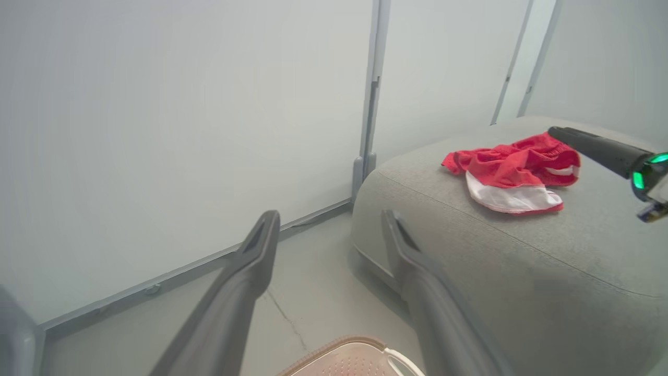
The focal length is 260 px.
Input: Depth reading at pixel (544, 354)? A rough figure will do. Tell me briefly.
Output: The depth is 0.37 m.
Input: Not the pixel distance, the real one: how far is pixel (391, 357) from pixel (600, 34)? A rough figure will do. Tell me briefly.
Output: The distance is about 1.38 m.
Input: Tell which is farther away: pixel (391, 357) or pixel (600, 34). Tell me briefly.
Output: That's pixel (600, 34).
